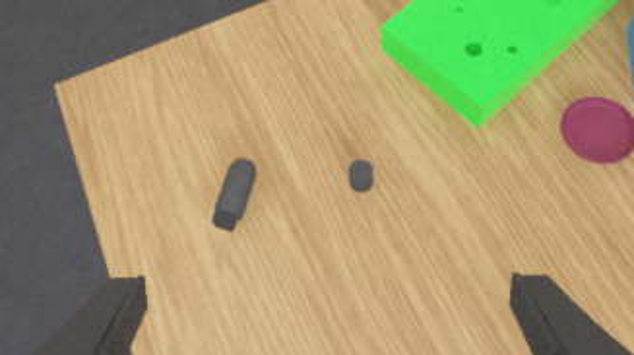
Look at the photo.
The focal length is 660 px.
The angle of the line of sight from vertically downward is 25°.
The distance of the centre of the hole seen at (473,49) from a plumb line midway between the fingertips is 24.0 cm.
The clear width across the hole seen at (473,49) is 1.2 cm.
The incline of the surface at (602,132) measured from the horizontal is 0°.
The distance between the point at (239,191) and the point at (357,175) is 7.7 cm.
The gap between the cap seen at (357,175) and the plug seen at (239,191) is 6.2 cm.
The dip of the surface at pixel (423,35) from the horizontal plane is 0°.
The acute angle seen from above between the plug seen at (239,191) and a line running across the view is 75°.
